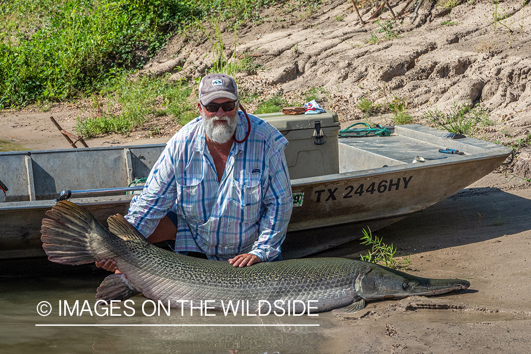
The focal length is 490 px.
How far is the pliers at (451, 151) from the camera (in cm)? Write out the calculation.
Opposite edges: (438, 149), (464, 152)
True size across the view ≈ 27.5 cm
Size in pixels = √((464 − 438)² + (152 − 149)²) = 26 px
Distance from the camera = focal length × true size ÷ size in pixels = 490 × 27.5 ÷ 26 = 518.3 cm
